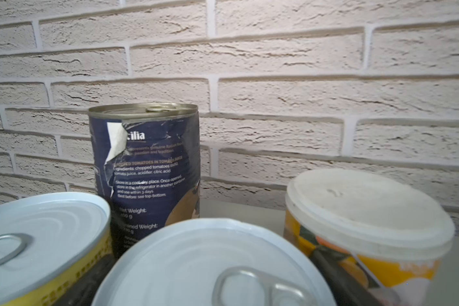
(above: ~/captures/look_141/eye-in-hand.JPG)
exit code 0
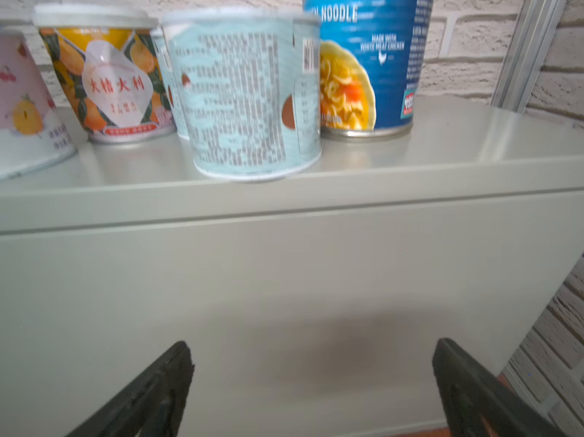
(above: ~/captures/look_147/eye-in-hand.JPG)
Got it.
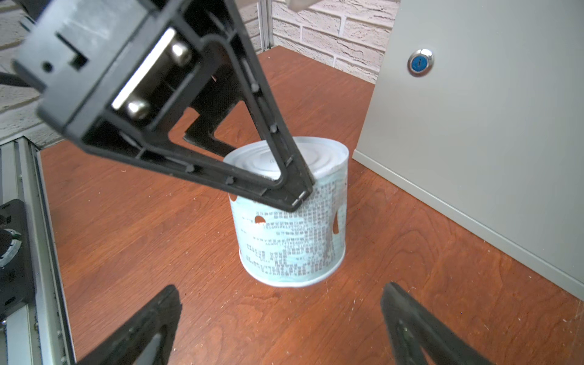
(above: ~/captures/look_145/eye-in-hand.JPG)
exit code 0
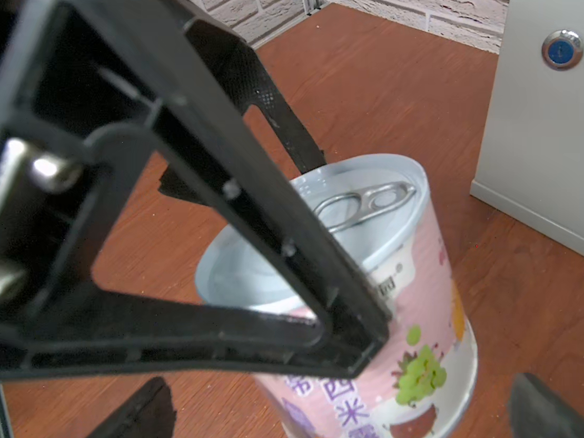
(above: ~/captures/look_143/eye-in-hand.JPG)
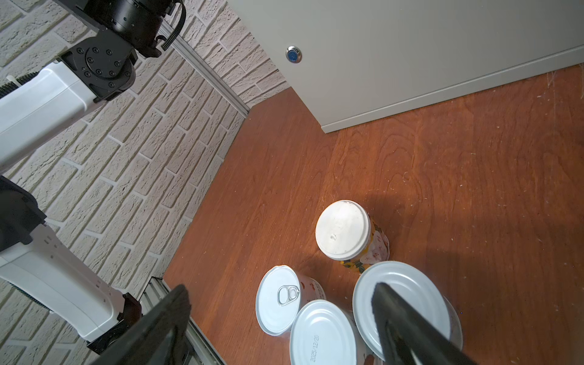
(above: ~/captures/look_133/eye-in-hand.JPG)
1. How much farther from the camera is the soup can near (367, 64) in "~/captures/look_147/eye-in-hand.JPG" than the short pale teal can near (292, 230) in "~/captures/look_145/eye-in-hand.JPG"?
0.033 m
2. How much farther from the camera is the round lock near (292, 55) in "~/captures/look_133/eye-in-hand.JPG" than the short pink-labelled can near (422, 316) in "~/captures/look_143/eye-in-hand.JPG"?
0.245 m
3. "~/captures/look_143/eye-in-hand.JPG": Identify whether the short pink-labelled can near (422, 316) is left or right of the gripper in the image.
Right
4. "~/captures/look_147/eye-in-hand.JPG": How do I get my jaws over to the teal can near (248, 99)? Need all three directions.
Left by 0.025 m, up by 0.081 m, forward by 0.054 m
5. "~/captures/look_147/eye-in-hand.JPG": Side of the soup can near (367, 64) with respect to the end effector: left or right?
Right
